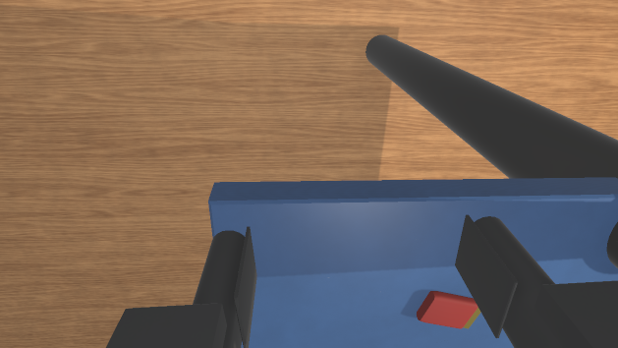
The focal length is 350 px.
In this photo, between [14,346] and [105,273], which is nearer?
[105,273]

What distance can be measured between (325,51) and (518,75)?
62.5cm

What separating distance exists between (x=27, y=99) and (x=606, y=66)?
1.802 metres

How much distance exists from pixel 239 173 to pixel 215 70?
1.151 feet

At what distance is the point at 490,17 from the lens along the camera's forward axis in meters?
1.039

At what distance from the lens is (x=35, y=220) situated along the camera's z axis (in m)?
1.242

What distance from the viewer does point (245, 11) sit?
0.982 metres

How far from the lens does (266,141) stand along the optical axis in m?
1.168

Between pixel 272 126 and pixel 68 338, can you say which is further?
pixel 68 338

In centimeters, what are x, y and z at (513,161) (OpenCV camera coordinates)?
(22.7, -1.4, 39.3)

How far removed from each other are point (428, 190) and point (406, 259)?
5.7 cm

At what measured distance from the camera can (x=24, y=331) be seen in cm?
148.6

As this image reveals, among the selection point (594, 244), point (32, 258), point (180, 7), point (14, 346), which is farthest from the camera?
point (14, 346)

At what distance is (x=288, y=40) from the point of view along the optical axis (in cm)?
102.7

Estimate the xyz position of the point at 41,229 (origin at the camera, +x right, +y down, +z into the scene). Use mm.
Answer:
(-954, 198, 1261)

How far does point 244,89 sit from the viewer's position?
1084 millimetres

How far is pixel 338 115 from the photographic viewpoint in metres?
1.146
